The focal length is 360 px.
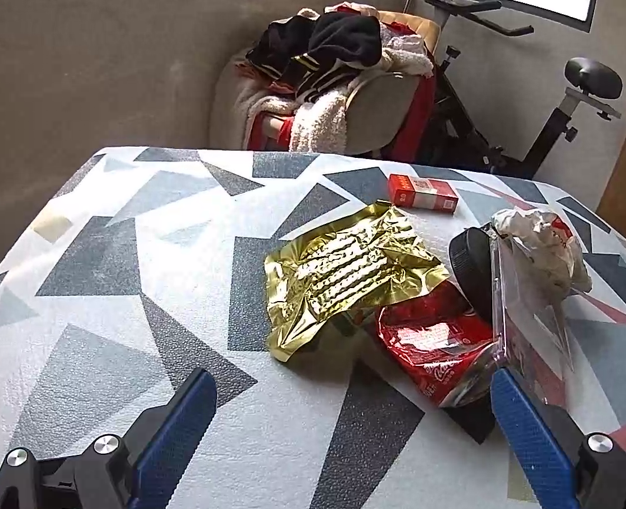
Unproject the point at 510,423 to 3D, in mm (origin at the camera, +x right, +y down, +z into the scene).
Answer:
(59, 51, 89)

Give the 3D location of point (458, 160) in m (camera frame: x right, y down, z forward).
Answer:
(0.520, -0.347, 1.213)

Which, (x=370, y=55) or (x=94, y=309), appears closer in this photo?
(x=94, y=309)

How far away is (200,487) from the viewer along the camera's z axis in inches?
6.39

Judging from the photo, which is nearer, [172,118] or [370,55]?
[370,55]

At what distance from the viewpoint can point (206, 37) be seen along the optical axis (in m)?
1.004

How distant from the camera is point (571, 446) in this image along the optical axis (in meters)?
0.061

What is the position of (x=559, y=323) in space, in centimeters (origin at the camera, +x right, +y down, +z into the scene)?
(22.4, 6.3, 27.2)

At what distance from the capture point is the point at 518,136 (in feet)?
4.053

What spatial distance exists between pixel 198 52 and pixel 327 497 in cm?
123.0

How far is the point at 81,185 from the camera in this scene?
0.421 metres

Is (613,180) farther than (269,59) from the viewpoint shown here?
No

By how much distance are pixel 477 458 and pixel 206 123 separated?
126.5cm

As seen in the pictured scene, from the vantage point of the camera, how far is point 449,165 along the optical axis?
1298mm

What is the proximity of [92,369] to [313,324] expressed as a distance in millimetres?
164

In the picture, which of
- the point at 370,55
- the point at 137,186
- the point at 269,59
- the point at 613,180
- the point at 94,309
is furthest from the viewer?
the point at 269,59

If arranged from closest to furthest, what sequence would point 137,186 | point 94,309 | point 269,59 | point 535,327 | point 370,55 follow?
point 535,327 < point 94,309 < point 137,186 < point 370,55 < point 269,59

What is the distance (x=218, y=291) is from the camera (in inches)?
11.61

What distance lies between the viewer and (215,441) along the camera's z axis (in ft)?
0.616

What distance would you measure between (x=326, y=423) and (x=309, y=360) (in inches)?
2.03

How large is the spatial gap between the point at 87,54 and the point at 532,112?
61.38 inches

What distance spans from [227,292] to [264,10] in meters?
1.189

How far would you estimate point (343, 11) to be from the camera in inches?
36.19
